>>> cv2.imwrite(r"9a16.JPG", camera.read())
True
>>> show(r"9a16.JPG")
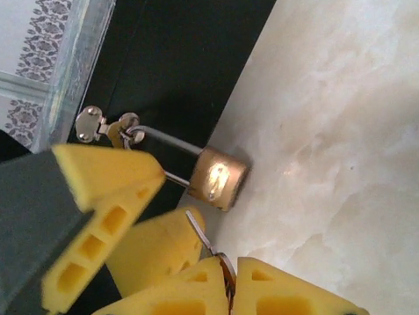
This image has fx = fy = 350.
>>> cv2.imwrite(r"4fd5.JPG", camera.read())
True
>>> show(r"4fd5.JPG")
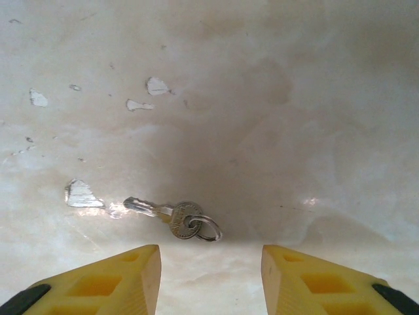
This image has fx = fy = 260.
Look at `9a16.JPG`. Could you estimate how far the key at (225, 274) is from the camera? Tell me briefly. Maybe 8.1 cm.
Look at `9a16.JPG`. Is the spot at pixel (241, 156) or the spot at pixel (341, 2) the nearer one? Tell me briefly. It's the spot at pixel (341, 2).
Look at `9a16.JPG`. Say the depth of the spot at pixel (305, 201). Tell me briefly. Looks like 15.5 cm.
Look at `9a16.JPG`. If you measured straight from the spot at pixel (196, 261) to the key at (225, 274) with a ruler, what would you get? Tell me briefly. Roughly 10.2 cm in a straight line.
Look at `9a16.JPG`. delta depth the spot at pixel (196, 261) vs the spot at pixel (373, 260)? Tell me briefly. Looks like 5.6 cm.
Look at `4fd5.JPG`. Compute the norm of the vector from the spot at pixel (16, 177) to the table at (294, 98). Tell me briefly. Somewhere around 12.0 cm.
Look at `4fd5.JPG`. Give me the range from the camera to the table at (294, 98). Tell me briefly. Approximately 9.5 cm.
